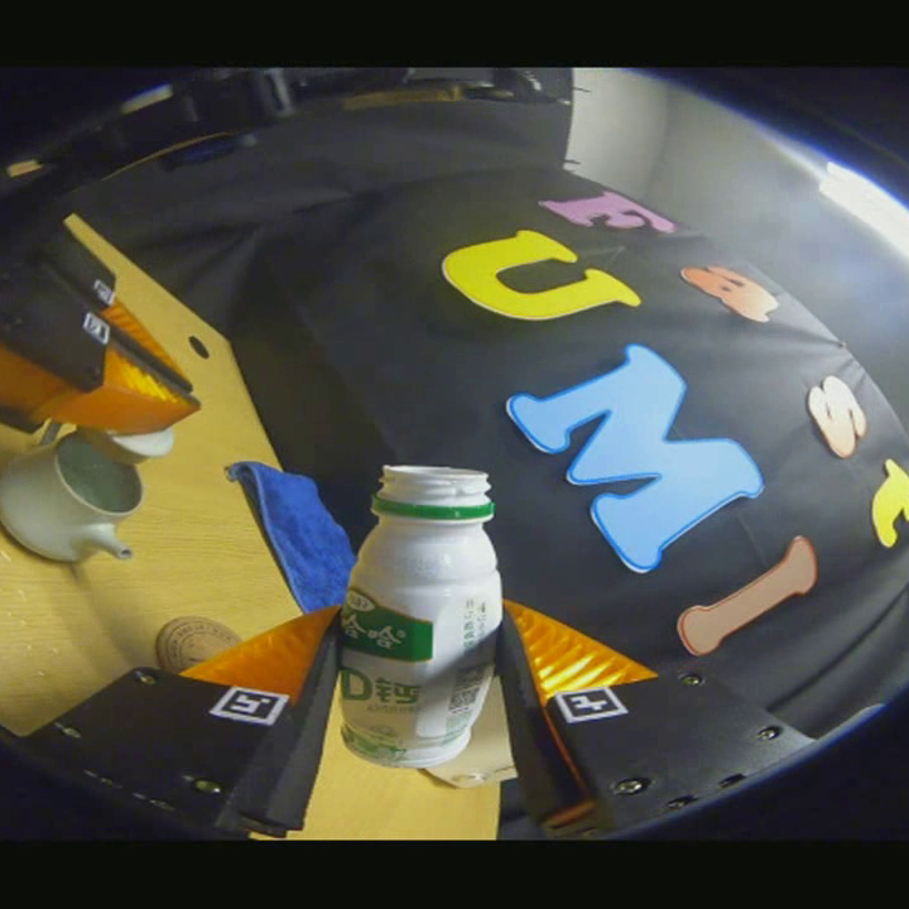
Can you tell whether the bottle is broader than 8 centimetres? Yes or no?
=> No.
